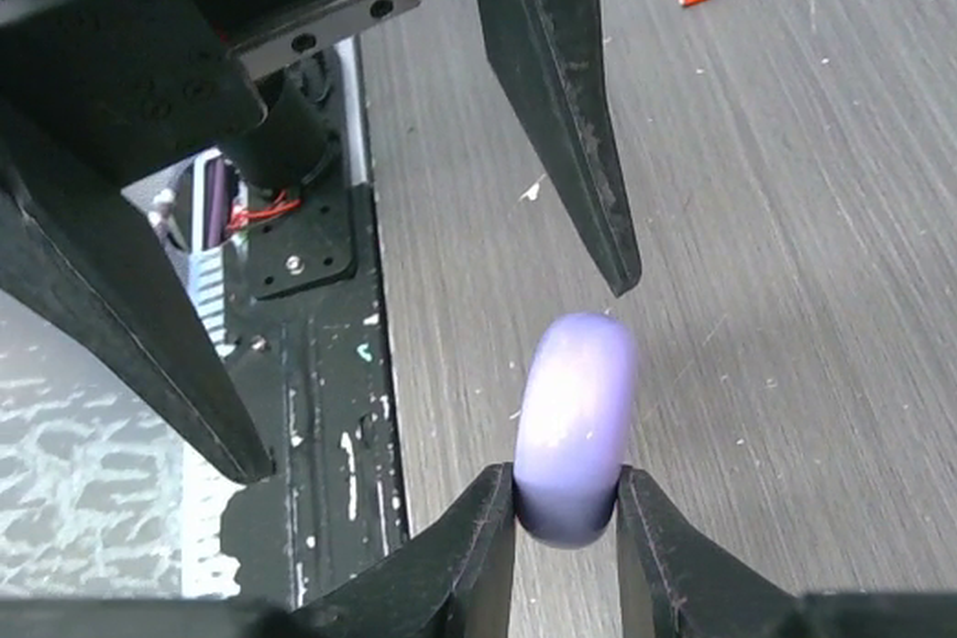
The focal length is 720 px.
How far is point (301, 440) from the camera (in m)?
0.399
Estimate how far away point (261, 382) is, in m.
0.419
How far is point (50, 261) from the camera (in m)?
0.118
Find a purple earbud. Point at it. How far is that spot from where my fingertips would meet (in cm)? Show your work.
Where the fingertips would meet: pixel (566, 481), depth ≈ 14.9 cm
Purple earbud: pixel (580, 387), depth ≈ 13.0 cm
Ahead = object depth - fingertip depth = 13.0 - 14.9 = -1.9 cm
Right of the fingertips ≈ 0.3 cm
Down from the fingertips ≈ -1.9 cm
Total distance = √(ahead² + right² + down²) = √((-1.9)² + 0.3² + (-1.9)²) = 2.7 cm
